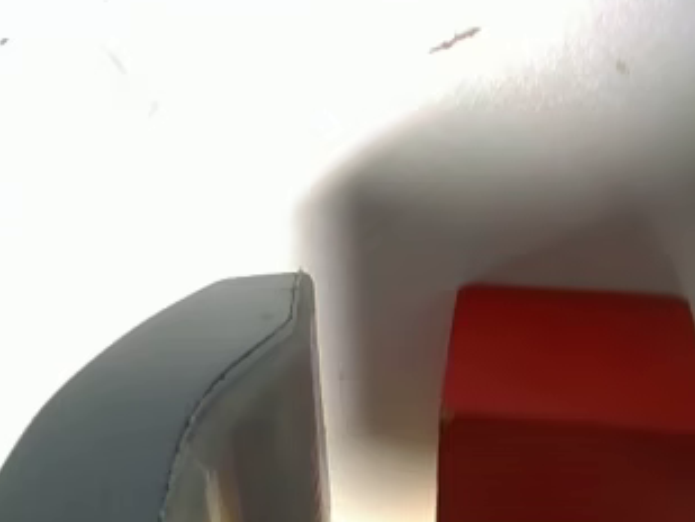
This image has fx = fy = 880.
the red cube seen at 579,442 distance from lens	13.0 centimetres
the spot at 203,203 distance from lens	16.6 centimetres
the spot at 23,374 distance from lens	19.5 centimetres
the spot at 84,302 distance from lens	18.2 centimetres
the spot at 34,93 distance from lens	16.2 centimetres
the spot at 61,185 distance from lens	17.0 centimetres
